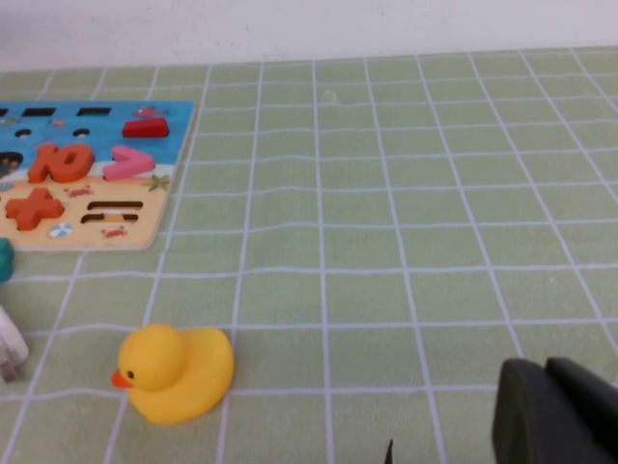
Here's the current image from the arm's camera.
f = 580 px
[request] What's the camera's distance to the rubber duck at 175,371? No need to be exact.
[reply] 28 centimeters, roughly.
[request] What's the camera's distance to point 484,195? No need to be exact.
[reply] 43 centimeters, roughly.
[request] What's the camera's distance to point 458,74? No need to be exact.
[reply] 55 centimeters, roughly.
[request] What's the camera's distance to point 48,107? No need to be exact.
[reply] 51 centimeters, roughly.
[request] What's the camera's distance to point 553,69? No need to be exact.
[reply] 56 centimeters, roughly.
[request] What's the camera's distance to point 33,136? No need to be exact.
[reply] 48 centimeters, roughly.
